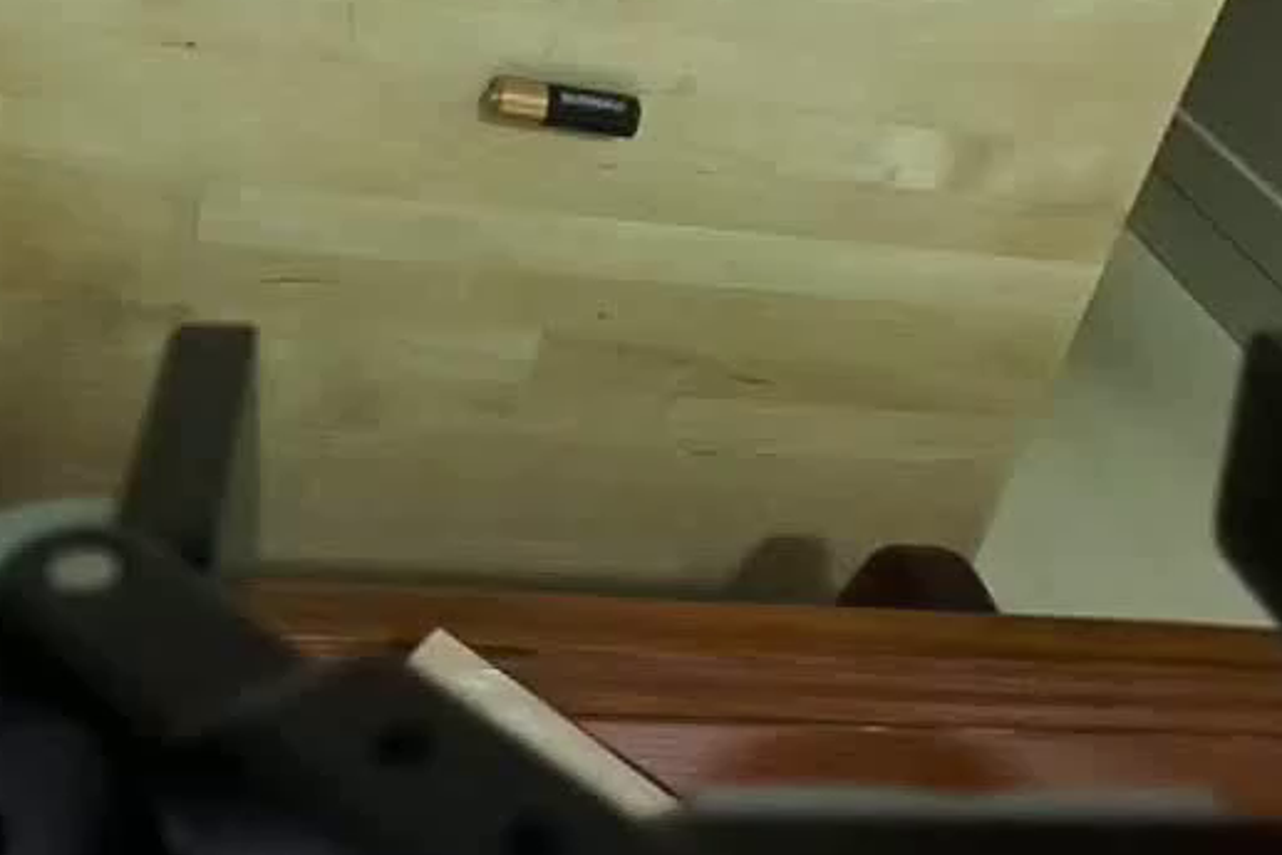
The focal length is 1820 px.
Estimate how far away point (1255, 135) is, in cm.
111.3
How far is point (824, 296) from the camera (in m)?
0.654
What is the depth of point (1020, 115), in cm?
62.7
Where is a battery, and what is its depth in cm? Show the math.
Position in the image: (561, 102)
Edge pixels: (478, 95), (643, 117)
Apparent size = √((643 - 478)² + (117 - 95)²) = 166 px
Physical size ≈ 5.5 cm
Distance = focal length · physical size / apparent size = 1820 · 5.5 / 166 = 60.3 cm
